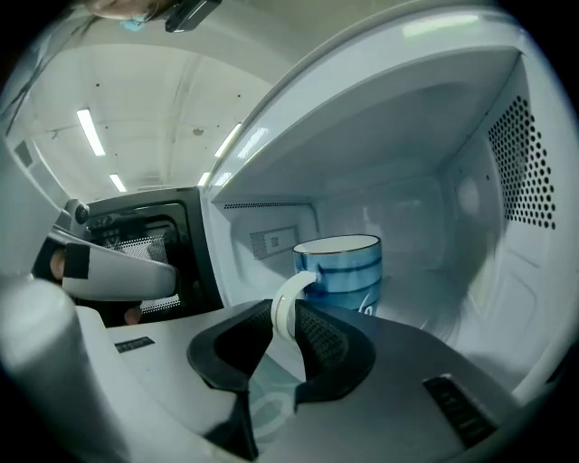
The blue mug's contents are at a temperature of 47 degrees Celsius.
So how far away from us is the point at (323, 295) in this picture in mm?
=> approx. 103 mm
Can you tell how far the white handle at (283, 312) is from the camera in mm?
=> approx. 92 mm
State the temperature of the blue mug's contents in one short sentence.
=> The blue mug's contents are at 47 degrees Celsius.
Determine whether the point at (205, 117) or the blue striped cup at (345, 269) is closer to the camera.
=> the blue striped cup at (345, 269)
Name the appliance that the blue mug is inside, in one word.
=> Microwave
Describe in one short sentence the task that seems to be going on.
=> A robot gripper is putting a mug into a microwave or taking it out.
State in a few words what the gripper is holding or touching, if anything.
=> The mug's white handle
